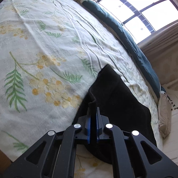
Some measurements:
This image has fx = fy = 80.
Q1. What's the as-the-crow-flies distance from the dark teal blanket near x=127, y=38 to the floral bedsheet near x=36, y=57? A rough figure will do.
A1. It's about 769 millimeters.

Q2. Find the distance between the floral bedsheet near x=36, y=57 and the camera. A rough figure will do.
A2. The depth is 103 millimeters.

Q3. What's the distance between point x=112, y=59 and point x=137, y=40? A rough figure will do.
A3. My estimate is 1452 millimeters.

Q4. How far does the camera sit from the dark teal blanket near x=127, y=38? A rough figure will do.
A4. About 600 millimeters.

